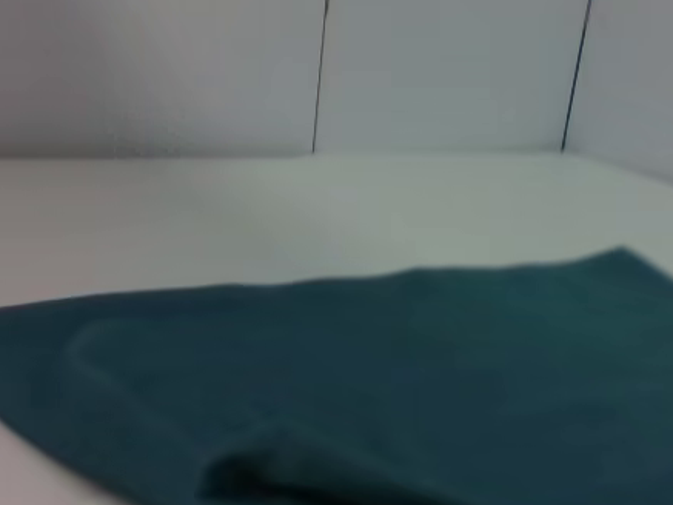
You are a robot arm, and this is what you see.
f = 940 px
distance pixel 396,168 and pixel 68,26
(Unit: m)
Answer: Around 0.363 m
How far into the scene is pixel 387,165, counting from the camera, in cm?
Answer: Around 104.6 cm
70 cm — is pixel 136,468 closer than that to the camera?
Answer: Yes
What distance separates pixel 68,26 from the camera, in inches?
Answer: Around 35.2 in
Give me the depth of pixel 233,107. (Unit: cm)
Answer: Around 99.2 cm
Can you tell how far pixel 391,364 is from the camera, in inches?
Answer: Around 20.4 in
